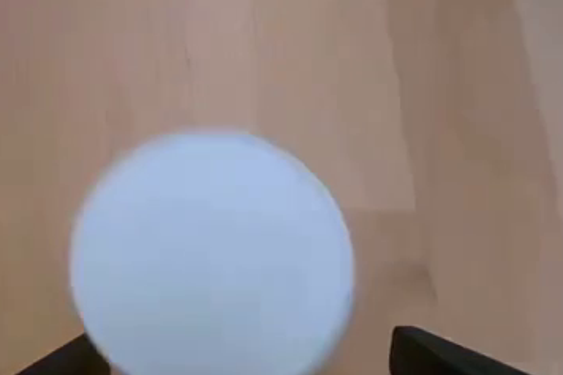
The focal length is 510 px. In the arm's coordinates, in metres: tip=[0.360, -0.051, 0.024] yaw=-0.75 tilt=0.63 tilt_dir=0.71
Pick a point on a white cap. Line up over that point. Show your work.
White cap: at (211, 268)
Where the gripper would land: (256, 352)
Offset right in the image ≈ -0.012 m
Offset up in the image ≈ 0.010 m
Image right, in the arm's axes = (cos(yaw), sin(yaw)) = (cos(-0.75), sin(-0.75)) = (0.732, -0.682)
Image up, in the arm's axes = (-sin(yaw), cos(yaw)) = (0.682, 0.732)
Move = offset right · image right + offset up · image up = -0.012 · (0.732, -0.682) + 0.010 · (0.682, 0.732) = (-0.002, 0.016) m
Goal = tip + move = (0.360, -0.051) + (-0.002, 0.016) = (0.358, -0.035) m
Distance to move = √((-0.002)² + 0.016²) = 0.016 m
Lined up to begin with (within 0.02 m)? 0.016 < 0.02, so yes
